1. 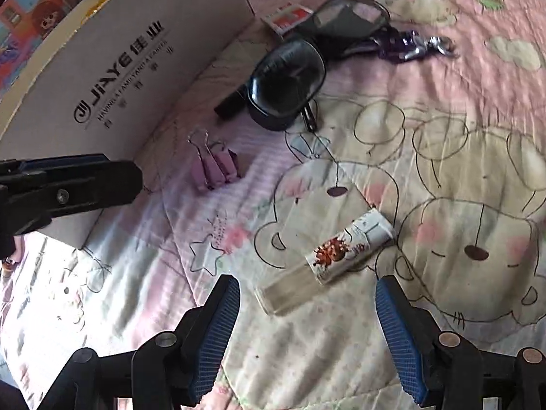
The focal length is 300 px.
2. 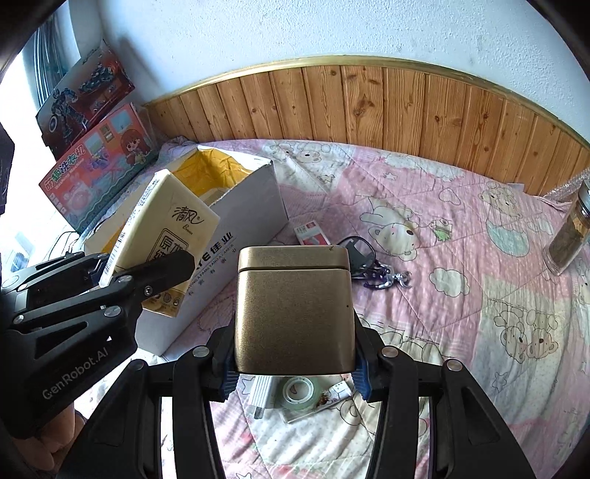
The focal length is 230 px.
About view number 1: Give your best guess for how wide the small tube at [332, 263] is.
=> 0.8 inches.
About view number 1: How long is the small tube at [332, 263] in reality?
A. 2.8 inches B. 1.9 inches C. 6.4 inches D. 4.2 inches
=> B
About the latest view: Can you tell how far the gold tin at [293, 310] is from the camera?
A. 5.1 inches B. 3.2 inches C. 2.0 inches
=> B
